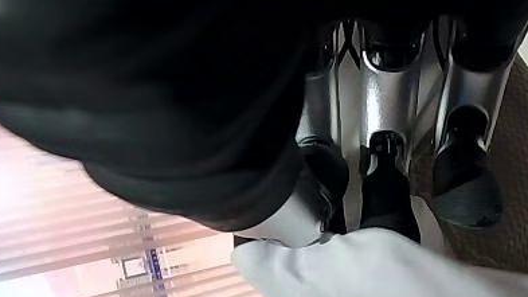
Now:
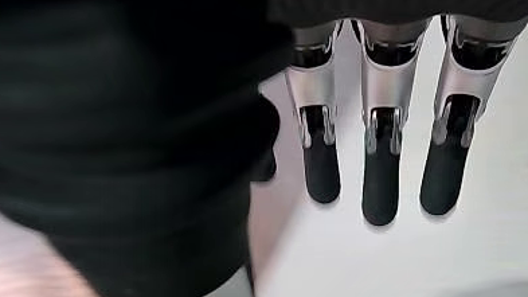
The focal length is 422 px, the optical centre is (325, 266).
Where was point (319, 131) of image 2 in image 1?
moved
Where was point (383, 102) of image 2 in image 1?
moved
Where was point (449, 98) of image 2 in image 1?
on the gripper
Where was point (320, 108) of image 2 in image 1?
moved
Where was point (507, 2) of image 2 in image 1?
on the gripper
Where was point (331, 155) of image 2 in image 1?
moved
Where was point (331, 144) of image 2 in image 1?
moved
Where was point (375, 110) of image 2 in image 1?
moved
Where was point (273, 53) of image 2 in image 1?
on the gripper
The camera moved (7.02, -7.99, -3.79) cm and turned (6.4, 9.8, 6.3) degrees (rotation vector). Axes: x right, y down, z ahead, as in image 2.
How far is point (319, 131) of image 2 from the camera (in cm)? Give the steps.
Same point in image 1: it moved, so can't triangulate
Estimated depth: about 16.3 cm
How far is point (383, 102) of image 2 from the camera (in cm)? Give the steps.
Same point in image 1: it moved, so can't triangulate
Estimated depth: about 15.6 cm
